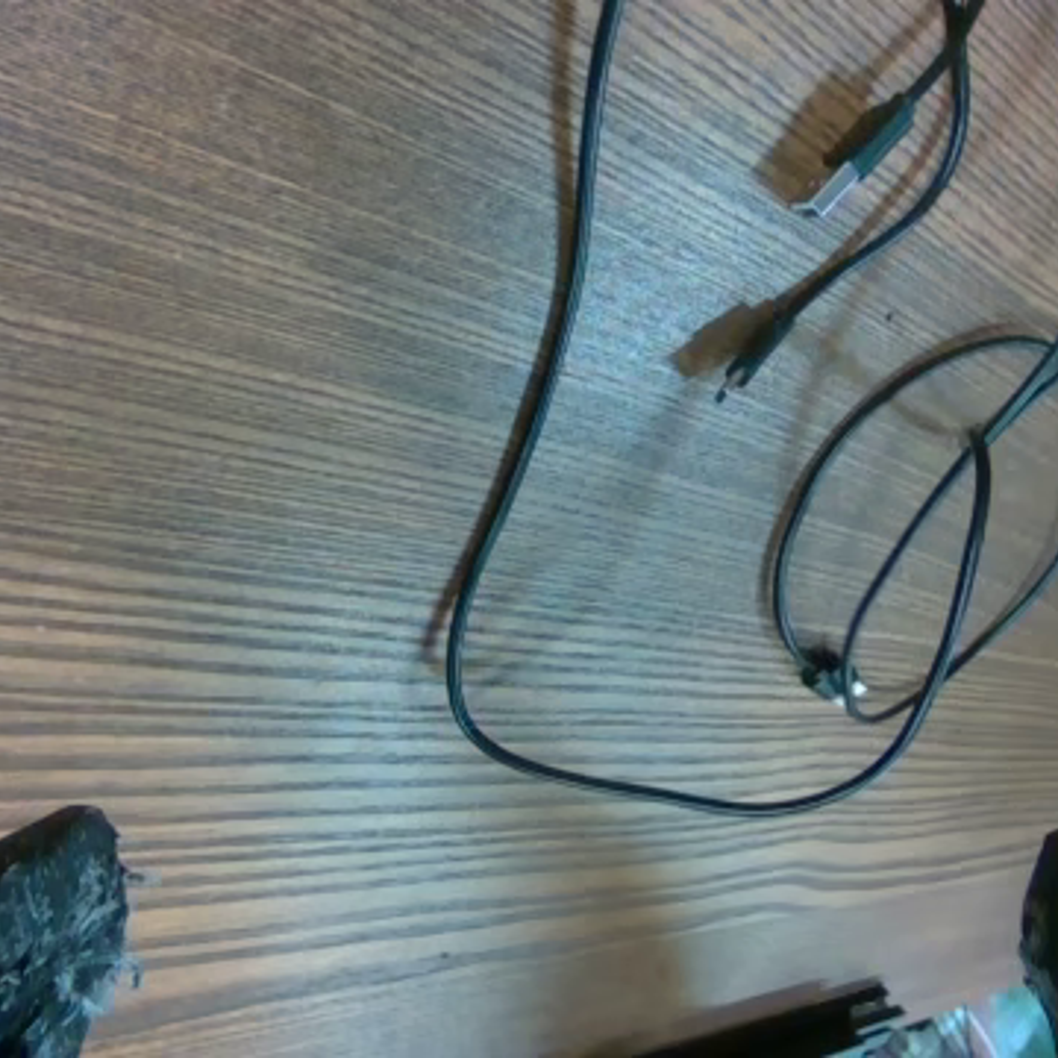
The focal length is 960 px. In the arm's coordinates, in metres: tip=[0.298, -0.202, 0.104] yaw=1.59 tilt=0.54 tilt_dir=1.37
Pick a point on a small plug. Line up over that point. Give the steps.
Small plug: at (883, 127)
Going straight down, the gripper lands at: (268, 414)
Gap right in the picture ≈ 0.144 m
Gap up in the picture ≈ 0.042 m
Picture right, in the arm's axes = (cos(yaw), sin(yaw)) = (cos(1.59), sin(1.59)) = (-0.019, 1.000)
Picture up, in the arm's axes = (-sin(yaw), cos(yaw)) = (-1.000, -0.019)
Move = gap right × picture right + gap up × picture up = 0.144 × (-0.019, 1.000) + 0.042 × (-1.000, -0.019) = (-0.045, 0.143) m
Target = tip + move = (0.298, -0.202) + (-0.045, 0.143) = (0.253, -0.059) m
Distance to move = √((-0.045)² + 0.143²) = 0.150 m
Lined up before moving (within 0.02 m)? 0.150 ≥ 0.02, so no
